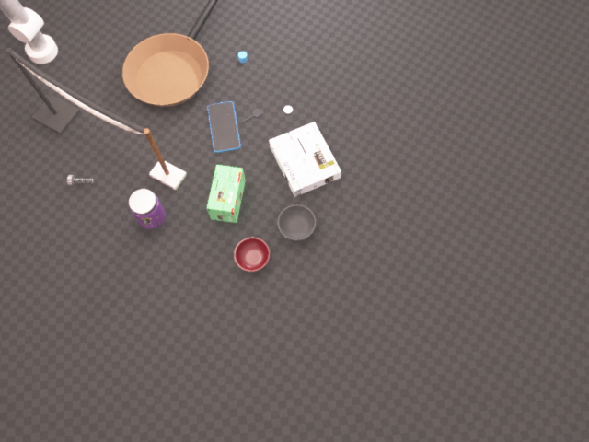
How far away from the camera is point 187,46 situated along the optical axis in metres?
1.678

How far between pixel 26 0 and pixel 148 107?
0.568 meters

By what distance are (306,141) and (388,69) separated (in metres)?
0.346

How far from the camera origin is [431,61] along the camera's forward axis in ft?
5.467

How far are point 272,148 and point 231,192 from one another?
0.181 metres

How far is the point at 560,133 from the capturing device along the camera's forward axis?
1.568 m

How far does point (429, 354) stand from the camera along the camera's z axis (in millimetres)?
1357

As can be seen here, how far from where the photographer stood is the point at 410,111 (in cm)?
160.5

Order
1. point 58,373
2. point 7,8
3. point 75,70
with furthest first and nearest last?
point 75,70 > point 7,8 > point 58,373

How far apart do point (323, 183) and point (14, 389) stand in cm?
88.7

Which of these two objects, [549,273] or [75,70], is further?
[75,70]

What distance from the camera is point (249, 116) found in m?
1.607

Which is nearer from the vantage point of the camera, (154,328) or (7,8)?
(154,328)

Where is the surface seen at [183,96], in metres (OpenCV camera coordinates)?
(-0.311, -0.350, 1.636)

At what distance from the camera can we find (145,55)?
168.1 cm

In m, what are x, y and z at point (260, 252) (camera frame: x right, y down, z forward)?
(-0.084, 0.079, 1.456)

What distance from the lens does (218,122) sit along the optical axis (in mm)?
1596
